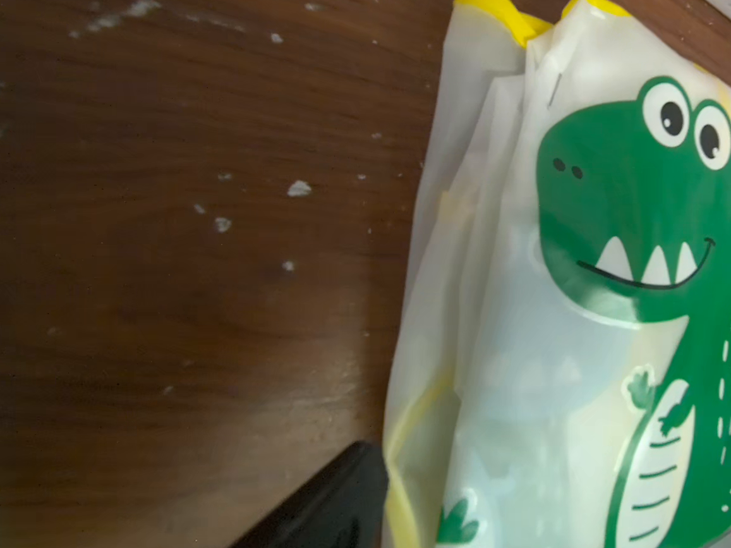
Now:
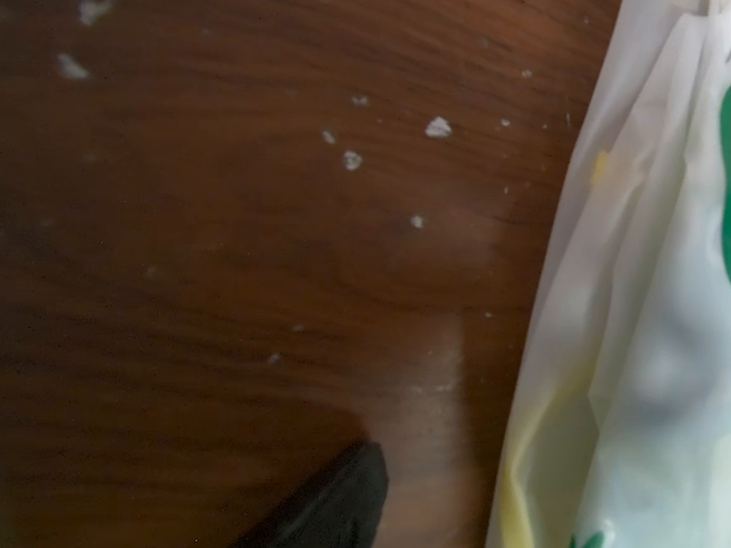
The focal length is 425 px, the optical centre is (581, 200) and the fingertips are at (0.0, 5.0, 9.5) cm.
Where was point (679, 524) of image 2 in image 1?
[540, 486]
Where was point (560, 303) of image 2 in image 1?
[417, 317]
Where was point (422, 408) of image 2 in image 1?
[311, 418]
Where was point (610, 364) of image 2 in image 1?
[463, 362]
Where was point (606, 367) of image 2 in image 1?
[461, 365]
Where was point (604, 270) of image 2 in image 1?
[450, 286]
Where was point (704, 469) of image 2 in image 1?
[557, 439]
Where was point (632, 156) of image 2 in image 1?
[462, 193]
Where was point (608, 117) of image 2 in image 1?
[443, 163]
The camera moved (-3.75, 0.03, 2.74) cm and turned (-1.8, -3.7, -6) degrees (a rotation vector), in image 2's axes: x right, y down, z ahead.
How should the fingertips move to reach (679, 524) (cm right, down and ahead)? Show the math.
Match in image 1: (540, 486)
Lens distortion: small
Without the rotation = (540, 486) rotated by (1.8, 3.7, 6) degrees = (540, 461)
Shift in x = 540 - 679 = -139 px
Pixels from centre = 540 - 581 = -41 px
Depth = (focal length · move right - pixels from centre · move ahead) / shift = (425 · (-3.75) - (-41) · 2.74) / (-139) = (-1593.75 - (-112.34)) / (-139) = -1481.41 / (-139) = 10.7 cm
Right of the camera ≈ 2.5 cm
Down from the camera ≈ 7.6 cm
From the fingertips = (right, down, depth) - fingertips = (2.5, 7.6, 10.7) - (0.0, 5.0, 9.5) = (2.5, 2.6, 1.2) cm
Would closing now pinch that exact spot? no
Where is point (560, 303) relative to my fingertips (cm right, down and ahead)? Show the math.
Match in image 1: (417, 317)
Lens distortion: small
Without the rotation = (417, 317) rotated by (1.8, 3.7, 6) degrees = (439, 284)
Shift in x = 439 - 560 = -121 px
Pixels from centre = 439 - 581 = -142 px
Depth = (focal length · move right - pixels from centre · move ahead) / shift = (425 · (-3.75) - (-142) · 2.74) / (-121) = (-1593.75 - (-389.08)) / (-121) = -1204.67 / (-121) = 10.0 cm
Right of the camera ≈ -0.5 cm
Down from the camera ≈ 2.2 cm
From the fingertips = (right, down, depth) - fingertips = (-0.5, 2.2, 10.0) - (0.0, 5.0, 9.5) = (-0.5, -2.8, 0.5) cm
Would closing now pinch that exact spot? no
